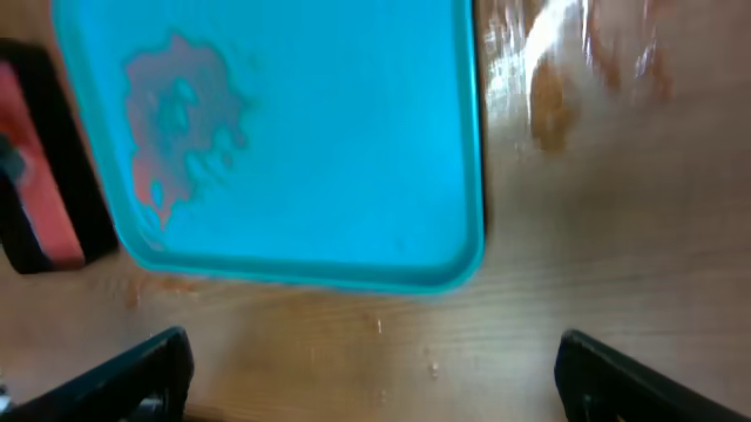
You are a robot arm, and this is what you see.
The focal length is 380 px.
Would lining up on the tray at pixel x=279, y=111 mean heading right? No
Please estimate how far the tray lies ahead of the gripper tips along its pointing axis. 25.1cm
The tray: how far above or below the gripper axis, as the wrist camera sees it? Up: 1.3cm
